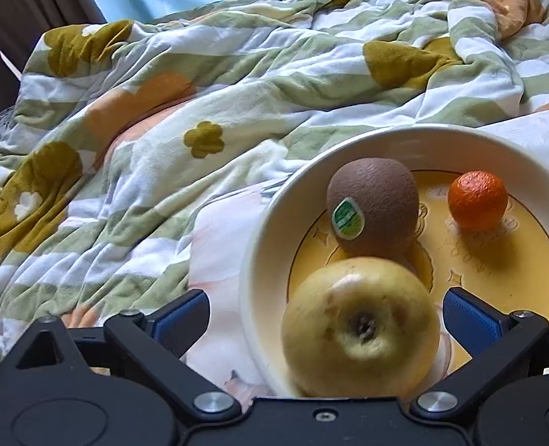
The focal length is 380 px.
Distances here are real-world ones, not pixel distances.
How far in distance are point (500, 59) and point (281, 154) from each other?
1.249 feet

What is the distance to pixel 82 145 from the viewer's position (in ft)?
2.28

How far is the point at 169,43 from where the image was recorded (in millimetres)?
677

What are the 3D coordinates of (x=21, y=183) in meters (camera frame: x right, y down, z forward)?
(-0.544, -0.076, 0.675)

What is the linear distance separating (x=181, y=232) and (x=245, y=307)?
382 millimetres

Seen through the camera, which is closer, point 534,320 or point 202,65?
point 534,320

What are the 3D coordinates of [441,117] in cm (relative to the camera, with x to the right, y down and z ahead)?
(21.5, -13.7, 44.4)

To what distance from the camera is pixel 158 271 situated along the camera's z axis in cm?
51.0

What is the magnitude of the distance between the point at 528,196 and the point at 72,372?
9.31 inches

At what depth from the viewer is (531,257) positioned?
18.0cm

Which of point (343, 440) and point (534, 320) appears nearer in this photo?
point (343, 440)

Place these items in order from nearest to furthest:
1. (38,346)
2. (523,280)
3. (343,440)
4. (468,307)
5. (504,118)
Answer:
(343,440) < (38,346) < (468,307) < (523,280) < (504,118)

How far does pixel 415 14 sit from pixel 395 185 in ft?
2.32

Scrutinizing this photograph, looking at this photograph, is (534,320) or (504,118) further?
(504,118)

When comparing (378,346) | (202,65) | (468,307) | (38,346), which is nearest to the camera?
(38,346)

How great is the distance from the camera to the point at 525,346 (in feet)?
0.24

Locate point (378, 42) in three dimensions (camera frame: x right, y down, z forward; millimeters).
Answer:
(172, -309, 581)

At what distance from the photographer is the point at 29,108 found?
2.464 feet

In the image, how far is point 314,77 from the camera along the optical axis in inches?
23.61

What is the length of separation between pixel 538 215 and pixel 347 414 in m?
0.20

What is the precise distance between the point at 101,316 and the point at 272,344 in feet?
1.34

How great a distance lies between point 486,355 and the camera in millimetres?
72

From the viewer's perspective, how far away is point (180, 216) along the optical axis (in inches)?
22.33
